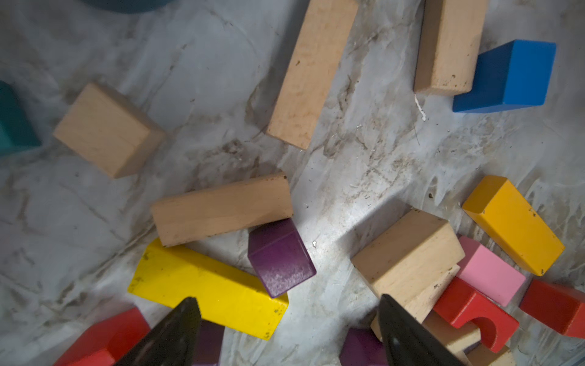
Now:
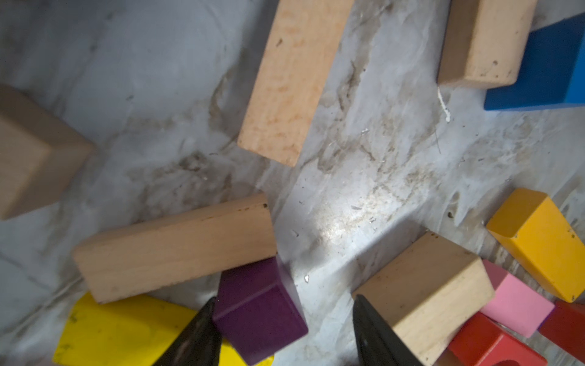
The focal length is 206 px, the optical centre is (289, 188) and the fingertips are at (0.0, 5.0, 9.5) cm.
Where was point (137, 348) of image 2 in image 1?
[187, 285]
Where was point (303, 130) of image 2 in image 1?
[313, 122]
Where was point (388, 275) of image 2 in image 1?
[380, 242]
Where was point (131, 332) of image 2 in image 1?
[184, 271]
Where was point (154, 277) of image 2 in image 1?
[203, 228]
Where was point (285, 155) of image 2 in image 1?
[300, 141]
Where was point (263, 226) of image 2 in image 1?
[283, 193]
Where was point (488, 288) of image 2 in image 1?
[458, 248]
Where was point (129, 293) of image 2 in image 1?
[185, 240]
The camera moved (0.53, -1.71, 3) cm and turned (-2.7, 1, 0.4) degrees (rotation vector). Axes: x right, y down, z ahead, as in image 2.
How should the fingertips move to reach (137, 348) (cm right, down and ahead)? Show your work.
Match in image 1: (187, 285)
Lens distortion: small
Corrected for the turn = (187, 285) rotated by (2.7, -1, -0.4) degrees = (185, 275)
Shift in y = 275 − 348 = -73 px
Pixels from centre = 275 − 188 = 87 px
Depth = (focal length × move down − pixels from centre × move ahead) / shift = (206 × (-1.71) − 87 × 3) / (-73) = (-352.26 − 261) / (-73) = -613.26 / (-73) = 8.4 cm
Right of the camera ≈ -6.2 cm
Down from the camera ≈ 6.1 cm
From the fingertips = (right, down, depth) − fingertips = (-6.2, 6.1, 8.4) − (0.0, 5.0, 9.5) = (-6.2, 1.1, -1.1) cm
Would closing now pinch that exact spot? no
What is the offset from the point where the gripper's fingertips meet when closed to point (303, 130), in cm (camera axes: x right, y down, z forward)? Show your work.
Match in image 1: (313, 122)
Lens distortion: small, but non-square pixels can throw off triangulation
Depth ≈ 7.7 cm
Right of the camera ≈ 0.5 cm
Down from the camera ≈ -2.0 cm
From the fingertips = (right, down, depth) − fingertips = (0.5, -2.0, 7.7) − (0.0, 5.0, 9.5) = (0.5, -7.0, -1.8) cm
Would closing now pinch that exact spot? no
